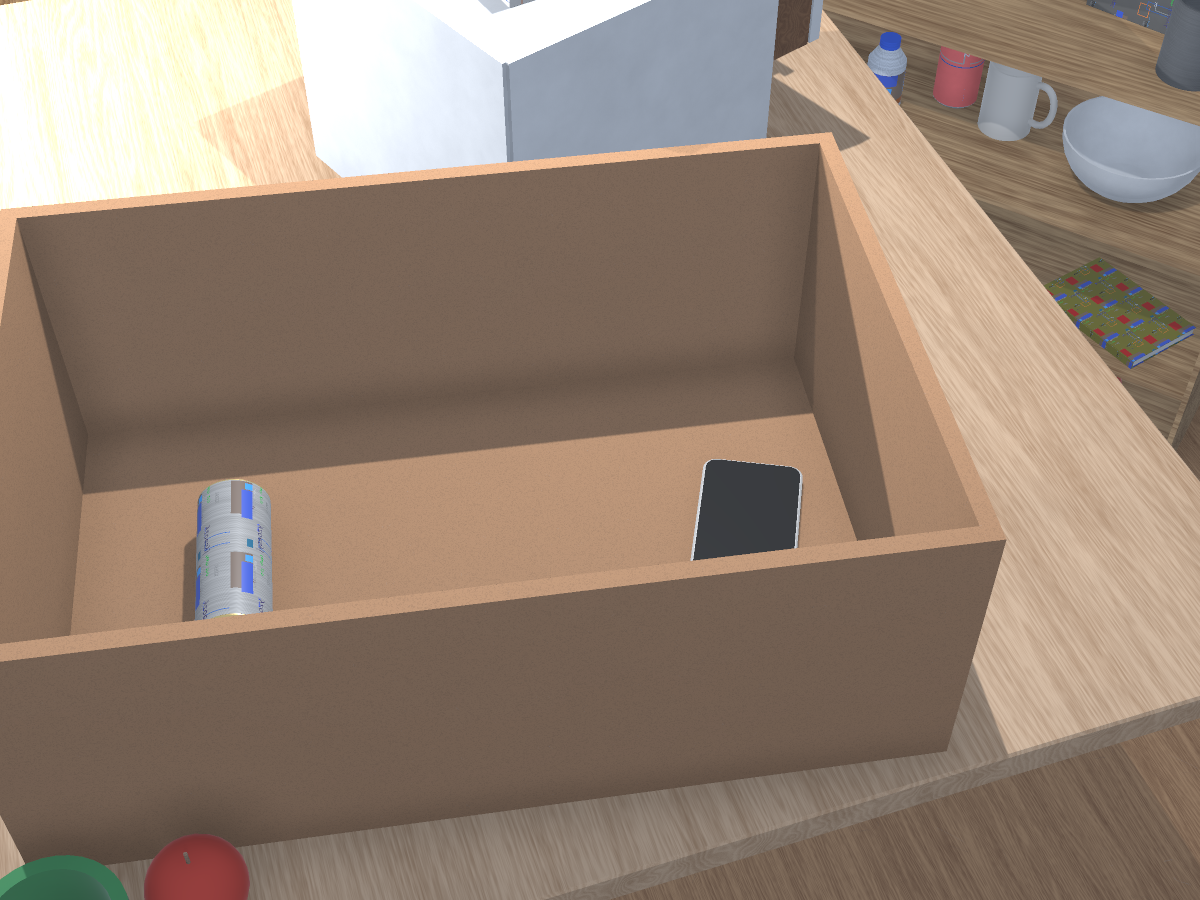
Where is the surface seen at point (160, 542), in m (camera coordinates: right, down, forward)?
(-0.329, 0.069, 1.205)

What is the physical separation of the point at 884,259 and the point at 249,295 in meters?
0.469

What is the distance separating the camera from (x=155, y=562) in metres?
1.191

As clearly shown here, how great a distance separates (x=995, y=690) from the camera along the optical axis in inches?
43.95

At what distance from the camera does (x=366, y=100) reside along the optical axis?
4.583 feet

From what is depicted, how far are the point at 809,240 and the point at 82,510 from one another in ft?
1.950

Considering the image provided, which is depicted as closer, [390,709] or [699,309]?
[390,709]

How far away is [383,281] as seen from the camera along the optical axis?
3.989 feet

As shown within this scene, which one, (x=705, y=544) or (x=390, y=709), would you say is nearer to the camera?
(x=390, y=709)

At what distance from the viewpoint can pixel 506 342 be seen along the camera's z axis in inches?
50.40

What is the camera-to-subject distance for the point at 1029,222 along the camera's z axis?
2568 mm

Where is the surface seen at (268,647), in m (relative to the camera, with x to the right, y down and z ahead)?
(-0.183, 0.109, 0.890)

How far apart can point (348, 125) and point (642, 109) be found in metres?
0.295

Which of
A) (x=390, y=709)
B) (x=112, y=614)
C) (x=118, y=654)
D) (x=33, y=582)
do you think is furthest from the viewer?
(x=112, y=614)

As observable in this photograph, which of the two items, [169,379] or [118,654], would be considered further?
[169,379]

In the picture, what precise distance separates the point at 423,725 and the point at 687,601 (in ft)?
0.595

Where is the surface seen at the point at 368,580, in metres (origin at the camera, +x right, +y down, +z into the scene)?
(-0.170, 0.096, 1.180)

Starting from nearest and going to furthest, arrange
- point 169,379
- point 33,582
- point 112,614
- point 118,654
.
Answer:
point 118,654
point 33,582
point 112,614
point 169,379

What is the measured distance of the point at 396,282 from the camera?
47.98 inches

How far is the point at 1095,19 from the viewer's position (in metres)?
2.184

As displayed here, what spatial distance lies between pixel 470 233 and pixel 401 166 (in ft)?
0.782

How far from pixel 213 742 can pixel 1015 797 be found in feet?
4.695

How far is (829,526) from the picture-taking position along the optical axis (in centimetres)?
121.5
